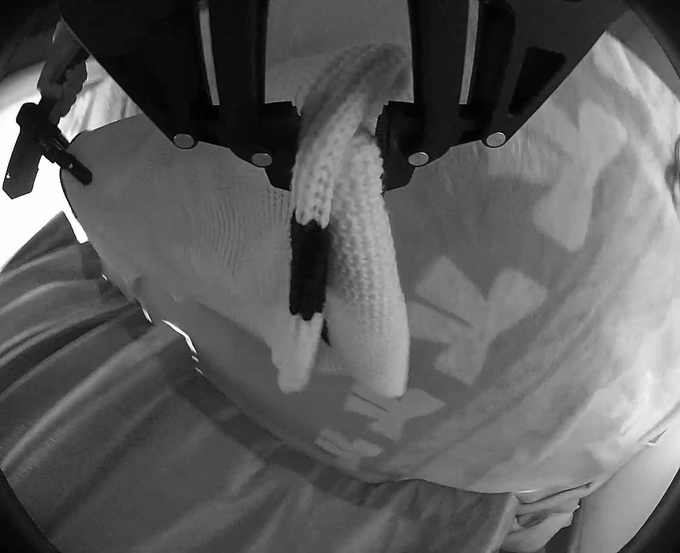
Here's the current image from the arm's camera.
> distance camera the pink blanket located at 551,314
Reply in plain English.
The pink blanket located at 551,314 has a depth from the camera of 15.2 cm.
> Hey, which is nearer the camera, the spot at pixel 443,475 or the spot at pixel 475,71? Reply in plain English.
Of the spot at pixel 475,71 and the spot at pixel 443,475, the one nearer the lens is the spot at pixel 475,71.
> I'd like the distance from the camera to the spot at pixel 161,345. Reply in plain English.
The spot at pixel 161,345 lies at roughly 39.6 cm from the camera.
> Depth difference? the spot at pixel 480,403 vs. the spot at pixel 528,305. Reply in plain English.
Measured from the camera, the spot at pixel 480,403 sits behind the spot at pixel 528,305 by 5.1 cm.
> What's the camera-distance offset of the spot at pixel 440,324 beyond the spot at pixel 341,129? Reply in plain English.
From the viewpoint, the spot at pixel 440,324 is farther than the spot at pixel 341,129 by approximately 13.0 cm.
